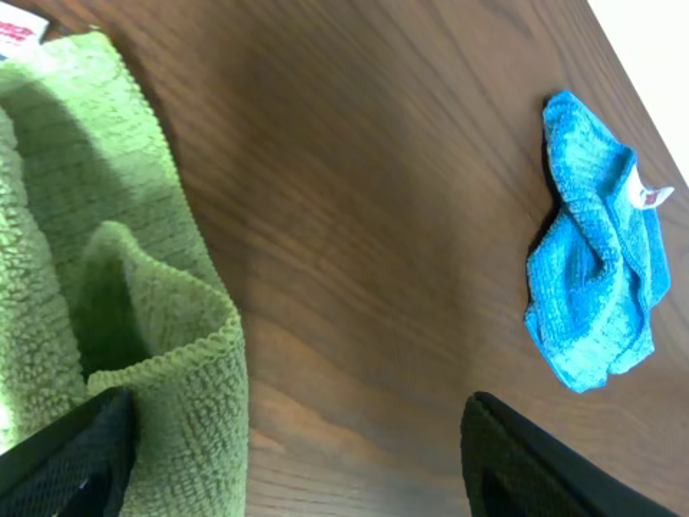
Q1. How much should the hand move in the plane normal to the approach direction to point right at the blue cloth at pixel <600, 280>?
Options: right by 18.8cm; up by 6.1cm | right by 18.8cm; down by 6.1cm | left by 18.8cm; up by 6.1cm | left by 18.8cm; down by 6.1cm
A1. right by 18.8cm; down by 6.1cm

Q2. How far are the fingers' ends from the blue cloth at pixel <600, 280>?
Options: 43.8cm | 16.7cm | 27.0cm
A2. 27.0cm

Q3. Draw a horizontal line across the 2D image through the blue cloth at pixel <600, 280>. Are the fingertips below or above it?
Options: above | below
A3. below

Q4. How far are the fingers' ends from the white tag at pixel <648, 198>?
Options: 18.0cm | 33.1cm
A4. 33.1cm

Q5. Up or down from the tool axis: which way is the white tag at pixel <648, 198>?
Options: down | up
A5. down

